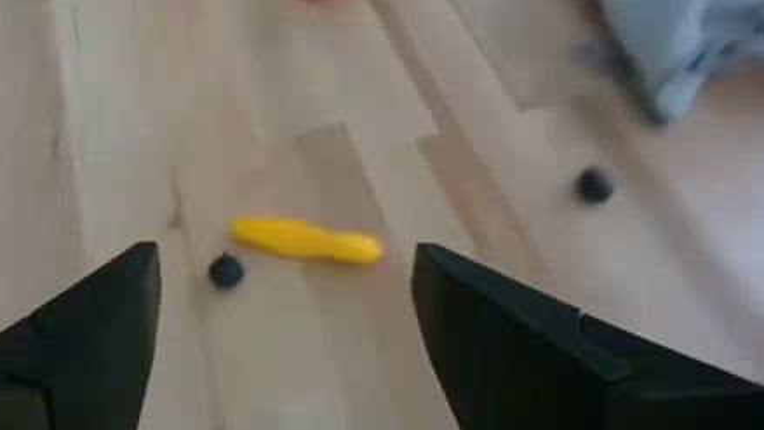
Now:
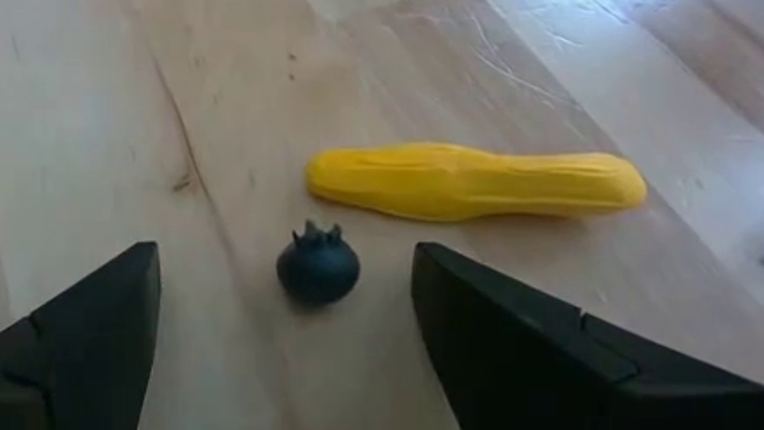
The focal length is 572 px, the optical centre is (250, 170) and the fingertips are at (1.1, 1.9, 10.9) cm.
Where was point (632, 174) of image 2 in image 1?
[374, 246]
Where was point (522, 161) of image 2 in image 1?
[330, 233]
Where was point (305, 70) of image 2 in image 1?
[247, 168]
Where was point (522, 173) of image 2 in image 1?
[328, 239]
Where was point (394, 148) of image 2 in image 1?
[274, 219]
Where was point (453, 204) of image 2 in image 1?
[296, 250]
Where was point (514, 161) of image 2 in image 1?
[326, 233]
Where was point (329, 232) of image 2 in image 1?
[234, 257]
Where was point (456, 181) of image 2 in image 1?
[299, 240]
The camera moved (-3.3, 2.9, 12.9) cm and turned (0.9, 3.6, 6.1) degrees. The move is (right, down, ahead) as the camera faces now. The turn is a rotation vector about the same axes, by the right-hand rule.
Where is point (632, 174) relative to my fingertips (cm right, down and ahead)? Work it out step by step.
Match in image 1: (374, 246)
Lens distortion: small
With the camera's turn undone = (374, 246) rotated by (-0.9, -3.6, -6.1) degrees = (345, 243)
Parallax in x = 345 − 632 = -287 px
Pixels from centre = 345 − 250 = 95 px
Depth = (focal length × move right − pixels from centre × move ahead) / parallax = (572 × (-3.3) − 95 × 12.9) / (-287) = (-1887.6 − 1225.5) / (-287) = -3113.1 / (-287) = 10.8 cm
Right of the camera = (x − centre x) × depth / focal length = (632 − 250) × 10.8 / 572 = 7.2 cm
Down from the camera = (y − centre y) × depth / focal length = (174 − 170) × 10.8 / 572 = 0.1 cm
Offset = (right, down, depth) − fingertips = (7.2, 0.1, 10.8) − (1.1, 1.9, 10.9) = (6.1, -1.8, -0.1) cm
Between the fingers? no
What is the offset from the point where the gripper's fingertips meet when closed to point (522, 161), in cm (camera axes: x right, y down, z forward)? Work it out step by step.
Match in image 1: (330, 233)
Lens distortion: small
With the camera's turn undone = (330, 233) rotated by (-0.9, -3.6, -6.1) degrees = (300, 235)
Parallax in x = 300 − 522 = -222 px
Pixels from centre = 300 − 250 = 50 px
Depth = (focal length × move right − pixels from centre × move ahead) / parallax = (572 × (-3.3) − 50 × 12.9) / (-222) = (-1887.6 − 645) / (-222) = -2532.6 / (-222) = 11.4 cm
Right of the camera = (x − centre x) × depth / focal length = (522 − 250) × 11.4 / 572 = 5.4 cm
Down from the camera = (y − centre y) × depth / focal length = (161 − 170) × 11.4 / 572 = -0.2 cm
Offset = (right, down, depth) − fingertips = (5.4, -0.2, 11.4) − (1.1, 1.9, 10.9) = (4.3, -2.1, 0.5) cm
Between the fingers? maybe
